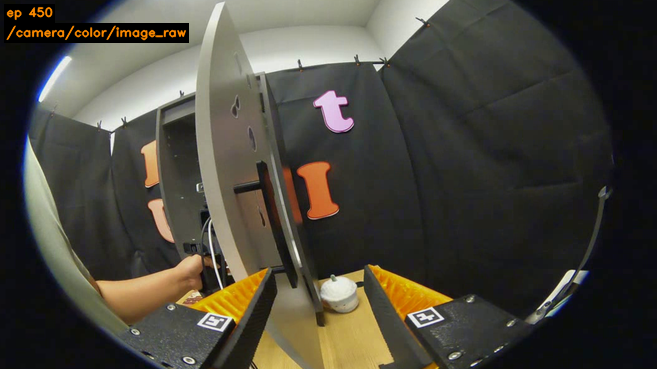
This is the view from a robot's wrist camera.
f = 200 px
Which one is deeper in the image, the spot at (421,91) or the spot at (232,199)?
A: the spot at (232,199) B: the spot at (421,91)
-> B: the spot at (421,91)
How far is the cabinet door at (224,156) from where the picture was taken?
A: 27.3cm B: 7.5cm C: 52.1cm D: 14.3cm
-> D: 14.3cm
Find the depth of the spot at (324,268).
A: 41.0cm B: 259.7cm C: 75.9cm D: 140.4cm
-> C: 75.9cm
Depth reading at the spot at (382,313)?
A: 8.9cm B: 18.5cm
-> A: 8.9cm
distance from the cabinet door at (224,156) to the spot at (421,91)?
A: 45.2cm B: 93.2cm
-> B: 93.2cm
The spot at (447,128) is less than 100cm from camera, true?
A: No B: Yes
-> B: Yes
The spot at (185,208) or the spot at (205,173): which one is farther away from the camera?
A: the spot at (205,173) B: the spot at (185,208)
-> B: the spot at (185,208)
